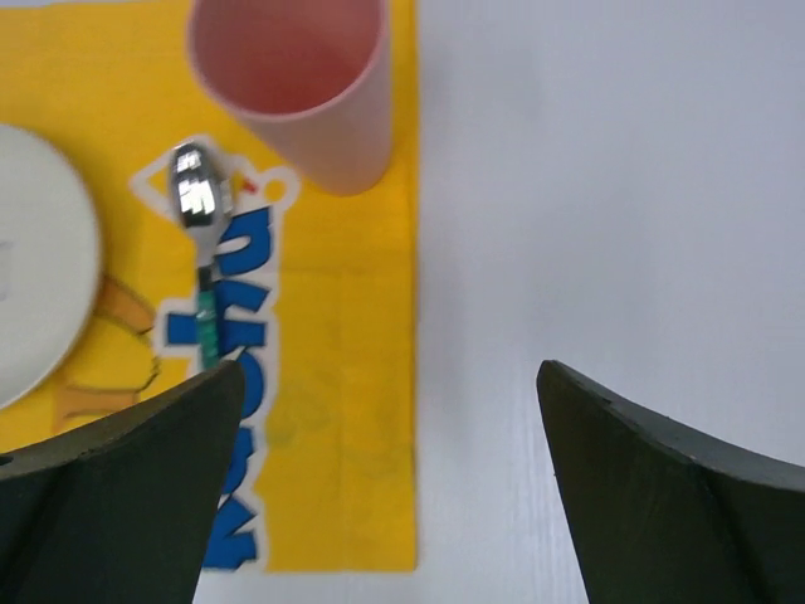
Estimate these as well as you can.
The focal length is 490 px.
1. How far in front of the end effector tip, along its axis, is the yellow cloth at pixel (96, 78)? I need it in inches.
The gripper's remaining advance to be level with the yellow cloth is 10.7 inches.
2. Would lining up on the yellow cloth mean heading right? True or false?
false
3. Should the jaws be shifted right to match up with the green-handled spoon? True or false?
false
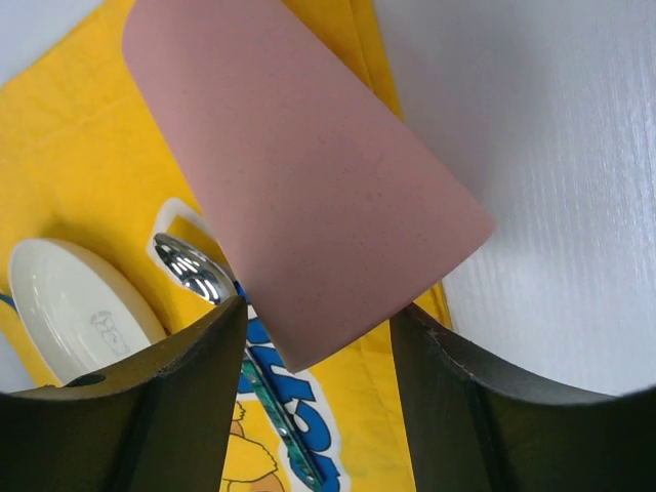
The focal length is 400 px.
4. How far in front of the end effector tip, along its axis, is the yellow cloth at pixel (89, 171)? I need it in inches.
The gripper's remaining advance to be level with the yellow cloth is 5.3 inches.
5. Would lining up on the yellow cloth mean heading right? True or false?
false
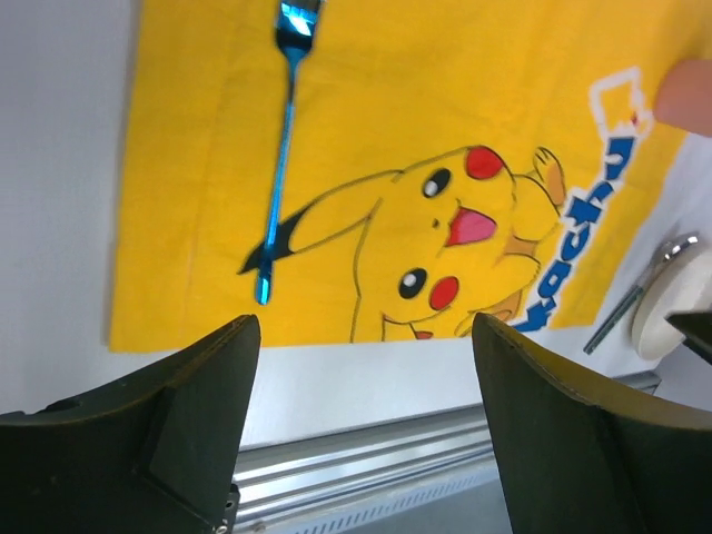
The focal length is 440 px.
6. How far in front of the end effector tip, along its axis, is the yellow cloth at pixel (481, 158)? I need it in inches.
The gripper's remaining advance to be level with the yellow cloth is 8.1 inches.
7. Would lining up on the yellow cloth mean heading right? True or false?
true
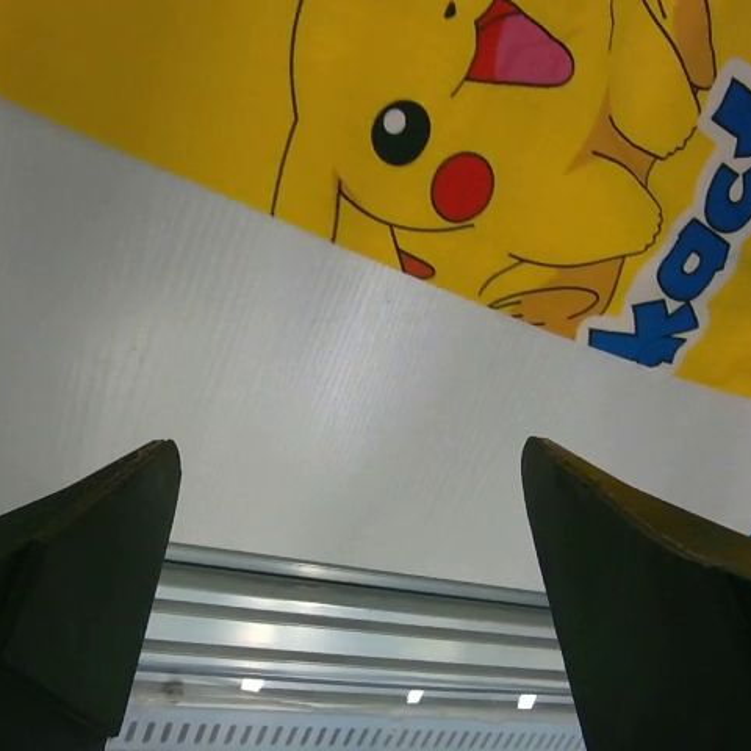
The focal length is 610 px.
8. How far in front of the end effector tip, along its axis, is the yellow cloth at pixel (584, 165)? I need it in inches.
The gripper's remaining advance to be level with the yellow cloth is 8.2 inches.
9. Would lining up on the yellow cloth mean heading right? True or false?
true
